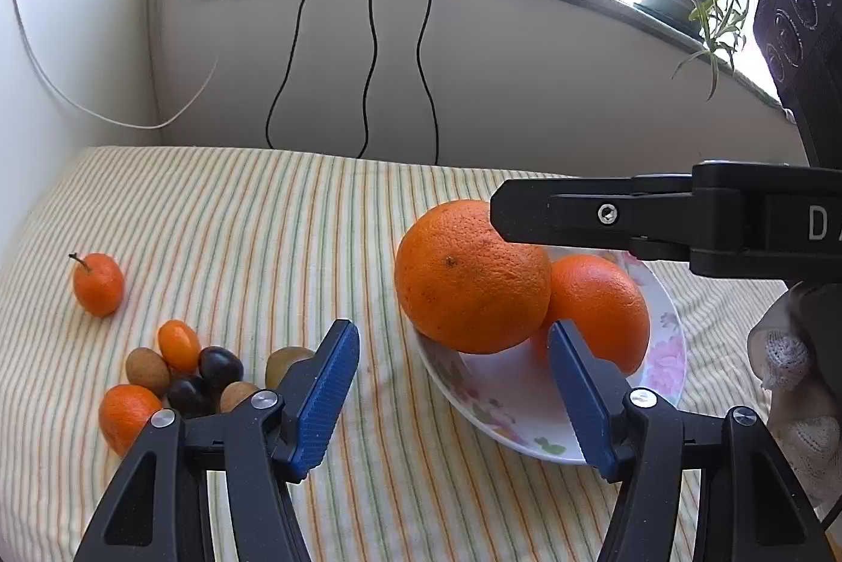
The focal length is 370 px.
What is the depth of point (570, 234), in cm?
9.4
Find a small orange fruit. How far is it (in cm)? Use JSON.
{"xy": [181, 347], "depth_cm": 14.3}
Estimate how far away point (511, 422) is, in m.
0.153
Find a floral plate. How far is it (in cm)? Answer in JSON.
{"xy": [522, 415], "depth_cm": 16.2}
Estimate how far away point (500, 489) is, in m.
0.145
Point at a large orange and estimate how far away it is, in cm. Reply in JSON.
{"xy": [476, 292], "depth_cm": 14.0}
